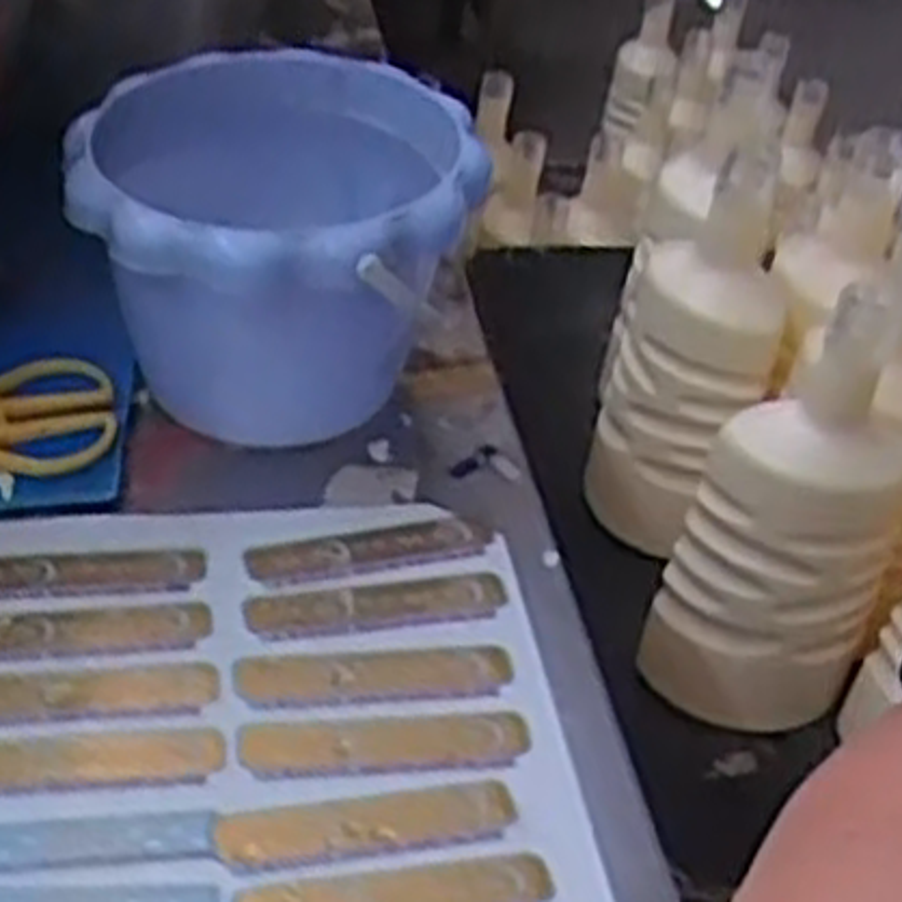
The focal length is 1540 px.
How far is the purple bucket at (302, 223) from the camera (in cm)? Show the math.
Endpoints: (62, 189), (488, 189)
Physical span ≈ 17.1 cm
Span in the image = 488 - 62 = 426 px
Distance from the camera = focal length · physical span / span in the image = 1540 · 17.1 / 426 = 61.8 cm
